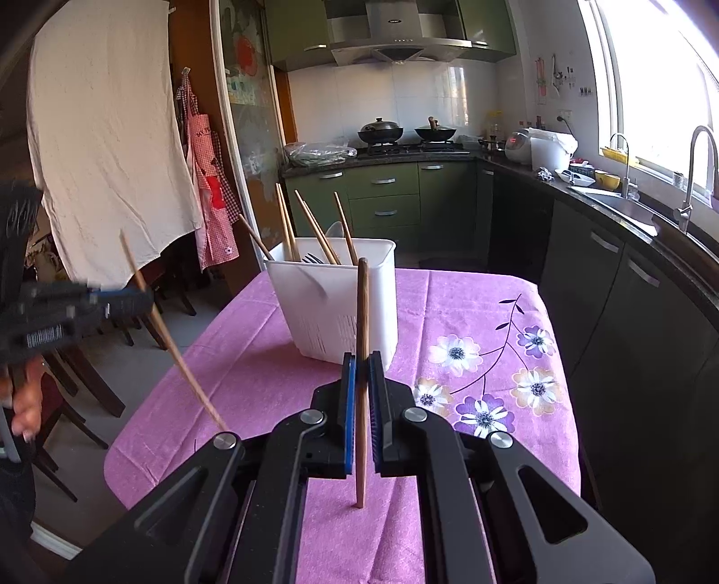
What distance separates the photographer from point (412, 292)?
1.598ft

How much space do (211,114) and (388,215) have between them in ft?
4.221

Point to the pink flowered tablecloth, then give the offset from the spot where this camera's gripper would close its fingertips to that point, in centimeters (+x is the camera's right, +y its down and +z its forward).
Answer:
(252, 369), offset (-15.6, 7.1, 25.0)

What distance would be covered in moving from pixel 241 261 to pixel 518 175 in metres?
1.476

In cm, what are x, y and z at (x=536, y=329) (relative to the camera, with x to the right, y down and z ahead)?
(27.4, 5.1, 35.9)

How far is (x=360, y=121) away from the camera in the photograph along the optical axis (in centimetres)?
188.7

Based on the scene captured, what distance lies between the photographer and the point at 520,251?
1195mm

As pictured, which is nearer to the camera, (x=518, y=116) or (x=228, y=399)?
(x=228, y=399)

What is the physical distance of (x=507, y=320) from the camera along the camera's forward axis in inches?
15.39

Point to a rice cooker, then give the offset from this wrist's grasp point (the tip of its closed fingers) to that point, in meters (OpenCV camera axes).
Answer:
(521, 144), offset (0.868, -0.840, 0.982)

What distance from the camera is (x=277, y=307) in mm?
505

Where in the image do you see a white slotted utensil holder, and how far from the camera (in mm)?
[315,306], 312 mm

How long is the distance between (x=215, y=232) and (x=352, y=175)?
94.1 centimetres

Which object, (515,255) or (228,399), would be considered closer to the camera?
(228,399)

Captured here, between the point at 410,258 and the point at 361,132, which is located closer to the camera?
the point at 361,132

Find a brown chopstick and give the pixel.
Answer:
(363, 310)

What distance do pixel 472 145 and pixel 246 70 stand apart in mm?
1684

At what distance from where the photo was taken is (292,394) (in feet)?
1.099

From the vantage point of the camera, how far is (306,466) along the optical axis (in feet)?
0.201

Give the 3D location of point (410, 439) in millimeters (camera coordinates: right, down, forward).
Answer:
(15, 40, 69)

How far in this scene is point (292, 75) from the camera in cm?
167.7
